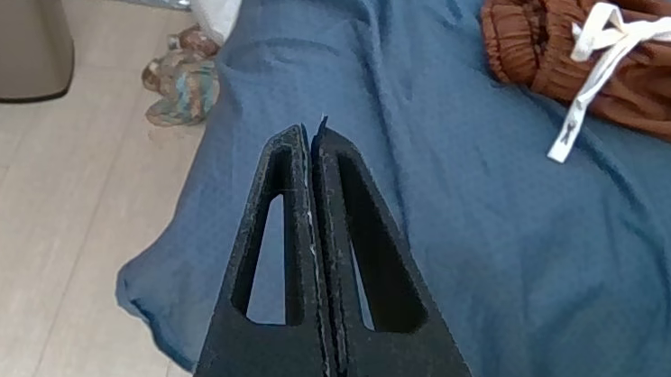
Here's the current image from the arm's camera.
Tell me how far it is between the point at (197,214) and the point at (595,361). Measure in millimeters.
About 276 mm, straight-line.

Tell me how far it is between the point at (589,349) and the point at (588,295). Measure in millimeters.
About 34 mm, straight-line.

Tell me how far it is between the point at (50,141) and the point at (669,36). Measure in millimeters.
About 993 mm, straight-line.

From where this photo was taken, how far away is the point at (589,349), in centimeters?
The camera is 40.6 cm from the point at (589,349).

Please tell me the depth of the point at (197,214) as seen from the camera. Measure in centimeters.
40.5 cm, roughly.

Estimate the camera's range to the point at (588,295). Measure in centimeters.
Around 40.7 cm.

